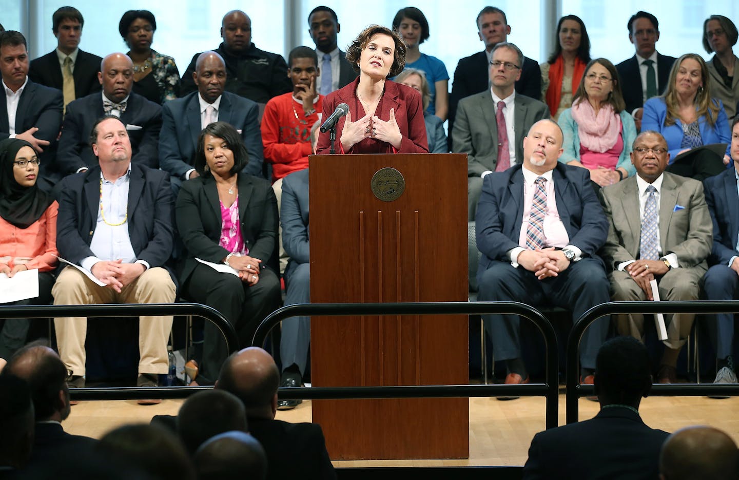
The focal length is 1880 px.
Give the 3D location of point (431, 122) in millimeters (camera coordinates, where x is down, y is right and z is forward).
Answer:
(-737, 390, 11867)

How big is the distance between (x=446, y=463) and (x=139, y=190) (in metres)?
4.15

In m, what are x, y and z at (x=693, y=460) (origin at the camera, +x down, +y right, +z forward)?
(0.42, 0.61, 3.57)

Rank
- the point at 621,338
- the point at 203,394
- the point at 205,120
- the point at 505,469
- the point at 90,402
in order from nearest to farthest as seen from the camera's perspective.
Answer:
the point at 203,394, the point at 621,338, the point at 505,469, the point at 90,402, the point at 205,120

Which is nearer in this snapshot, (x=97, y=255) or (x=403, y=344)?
(x=403, y=344)

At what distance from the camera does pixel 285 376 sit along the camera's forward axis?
9.50 meters

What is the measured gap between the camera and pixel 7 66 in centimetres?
1174

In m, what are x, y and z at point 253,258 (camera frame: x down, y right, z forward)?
(0.10, -0.62, 10.08)

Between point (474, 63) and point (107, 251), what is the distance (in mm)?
3798

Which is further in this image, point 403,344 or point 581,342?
point 581,342

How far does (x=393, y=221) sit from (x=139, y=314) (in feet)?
3.49

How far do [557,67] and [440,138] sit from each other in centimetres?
156

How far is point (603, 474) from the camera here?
4297 millimetres

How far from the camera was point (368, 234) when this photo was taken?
6.62 m

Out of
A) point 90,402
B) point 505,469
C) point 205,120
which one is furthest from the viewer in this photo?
point 205,120

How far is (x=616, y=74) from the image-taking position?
468 inches

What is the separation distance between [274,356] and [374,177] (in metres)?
3.63

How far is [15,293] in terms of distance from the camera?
9.56 meters

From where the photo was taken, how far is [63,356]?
9.41m

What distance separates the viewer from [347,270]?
21.8ft

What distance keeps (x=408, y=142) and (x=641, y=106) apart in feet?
20.5

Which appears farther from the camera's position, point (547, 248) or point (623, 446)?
point (547, 248)

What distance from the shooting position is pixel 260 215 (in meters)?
10.5
